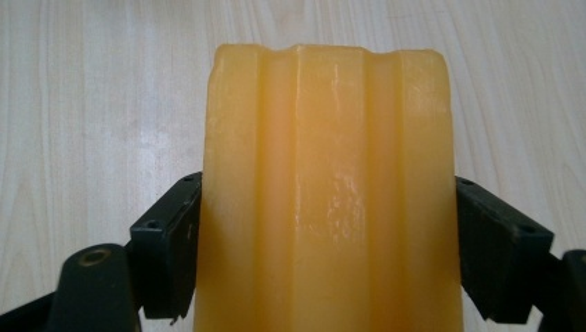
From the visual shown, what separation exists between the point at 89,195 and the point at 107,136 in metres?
0.039

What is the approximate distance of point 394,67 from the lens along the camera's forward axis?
8.4cm

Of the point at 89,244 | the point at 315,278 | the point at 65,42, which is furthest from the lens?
the point at 65,42

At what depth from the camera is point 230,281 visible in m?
0.077

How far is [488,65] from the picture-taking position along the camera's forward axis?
214mm

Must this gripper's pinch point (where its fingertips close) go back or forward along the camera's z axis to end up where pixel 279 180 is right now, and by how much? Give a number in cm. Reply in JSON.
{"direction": "back", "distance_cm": 3.4}

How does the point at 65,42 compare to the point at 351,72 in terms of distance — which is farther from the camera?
the point at 65,42

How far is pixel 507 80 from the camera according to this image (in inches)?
8.38

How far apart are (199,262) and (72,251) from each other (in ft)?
0.487

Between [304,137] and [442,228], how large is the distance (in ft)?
0.142

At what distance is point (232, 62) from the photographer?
8.4 cm

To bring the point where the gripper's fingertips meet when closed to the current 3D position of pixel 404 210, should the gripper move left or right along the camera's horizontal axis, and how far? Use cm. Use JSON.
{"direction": "right", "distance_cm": 2.0}

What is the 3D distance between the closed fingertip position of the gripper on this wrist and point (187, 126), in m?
0.118

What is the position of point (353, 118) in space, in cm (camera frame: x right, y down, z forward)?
(1.6, -1.3, 8.1)

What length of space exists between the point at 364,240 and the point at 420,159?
0.026 meters

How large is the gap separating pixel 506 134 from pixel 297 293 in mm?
205

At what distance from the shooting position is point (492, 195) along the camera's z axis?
79 millimetres

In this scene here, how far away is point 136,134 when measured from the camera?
19.2cm

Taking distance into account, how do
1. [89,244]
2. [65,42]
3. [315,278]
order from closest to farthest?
1. [315,278]
2. [89,244]
3. [65,42]

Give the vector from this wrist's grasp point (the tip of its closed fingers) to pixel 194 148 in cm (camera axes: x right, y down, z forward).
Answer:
(-7.2, -2.0, 8.0)

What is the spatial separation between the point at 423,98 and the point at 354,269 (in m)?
0.049

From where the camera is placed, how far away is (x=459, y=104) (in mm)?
208

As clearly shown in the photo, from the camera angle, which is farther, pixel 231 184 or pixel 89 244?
pixel 89 244

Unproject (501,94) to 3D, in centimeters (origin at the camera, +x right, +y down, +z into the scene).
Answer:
(14.8, -5.1, 21.1)

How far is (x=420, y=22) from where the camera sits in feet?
0.713

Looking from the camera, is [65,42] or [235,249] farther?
[65,42]

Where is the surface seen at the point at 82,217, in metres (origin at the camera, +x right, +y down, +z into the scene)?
(-0.128, 0.031, 0.182)
